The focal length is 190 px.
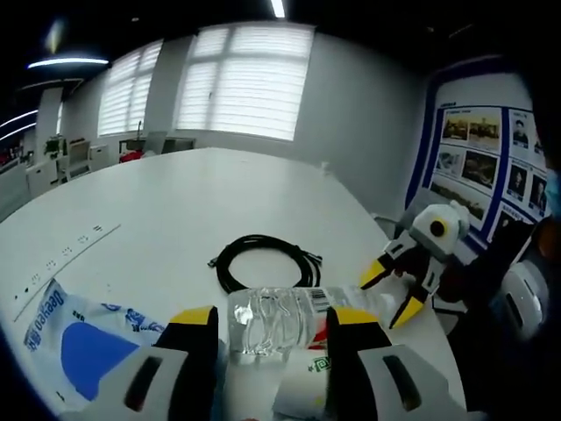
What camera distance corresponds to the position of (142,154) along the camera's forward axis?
1.693m

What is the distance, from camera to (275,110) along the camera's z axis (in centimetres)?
191.3

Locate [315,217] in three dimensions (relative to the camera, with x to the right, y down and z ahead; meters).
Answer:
(0.094, -0.012, 0.454)

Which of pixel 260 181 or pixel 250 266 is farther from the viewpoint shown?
pixel 260 181

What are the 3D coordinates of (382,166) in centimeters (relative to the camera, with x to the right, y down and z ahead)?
(125.9, -66.4, 189.2)

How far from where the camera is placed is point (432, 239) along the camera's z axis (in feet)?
0.606

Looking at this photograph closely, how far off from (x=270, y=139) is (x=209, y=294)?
2121 millimetres

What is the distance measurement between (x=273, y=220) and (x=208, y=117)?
7.609 ft

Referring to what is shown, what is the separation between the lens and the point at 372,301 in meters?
0.157

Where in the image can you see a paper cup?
(302, 391)

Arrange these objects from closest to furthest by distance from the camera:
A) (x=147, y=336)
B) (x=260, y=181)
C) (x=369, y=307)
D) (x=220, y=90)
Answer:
1. (x=147, y=336)
2. (x=369, y=307)
3. (x=260, y=181)
4. (x=220, y=90)

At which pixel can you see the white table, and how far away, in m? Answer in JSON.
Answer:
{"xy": [175, 210], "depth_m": 0.346}

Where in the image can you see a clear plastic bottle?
(263, 326)

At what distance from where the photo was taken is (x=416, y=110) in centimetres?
149.7

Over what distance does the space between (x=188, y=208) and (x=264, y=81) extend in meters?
2.186

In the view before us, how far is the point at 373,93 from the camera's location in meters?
1.566

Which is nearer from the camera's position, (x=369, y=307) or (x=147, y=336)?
(x=147, y=336)

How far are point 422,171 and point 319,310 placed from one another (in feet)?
7.467

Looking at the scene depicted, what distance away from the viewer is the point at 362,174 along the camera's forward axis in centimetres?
198.6

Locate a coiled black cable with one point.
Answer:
(263, 259)

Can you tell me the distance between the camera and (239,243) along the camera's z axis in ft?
0.878
